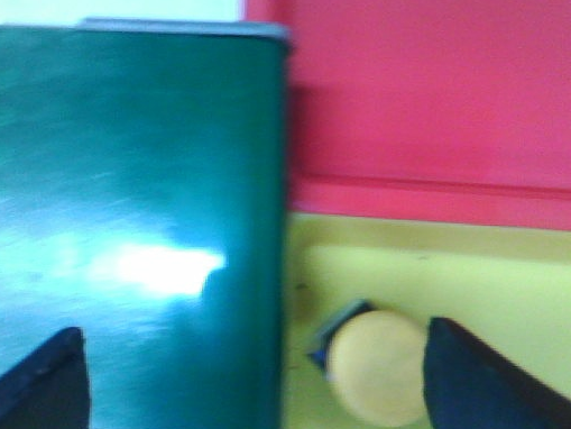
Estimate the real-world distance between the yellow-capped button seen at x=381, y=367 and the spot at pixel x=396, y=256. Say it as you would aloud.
ninety-one millimetres
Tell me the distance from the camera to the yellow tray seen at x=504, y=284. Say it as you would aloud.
two hundred seventy-four millimetres
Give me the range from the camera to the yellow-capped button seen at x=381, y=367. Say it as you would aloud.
one hundred ninety-one millimetres
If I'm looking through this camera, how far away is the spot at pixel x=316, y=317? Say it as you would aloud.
two hundred sixty-eight millimetres
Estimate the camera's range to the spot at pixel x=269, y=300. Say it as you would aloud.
two hundred millimetres
